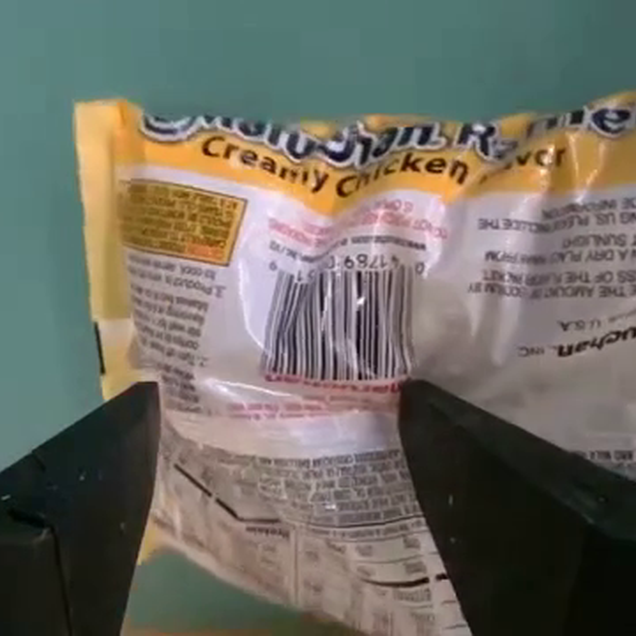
Cam-frame end effector up/down to face the packet at pixel 520,258 = up
lateral move to align with the packet at pixel 520,258 (cm; use signs: + is left) = -3.8
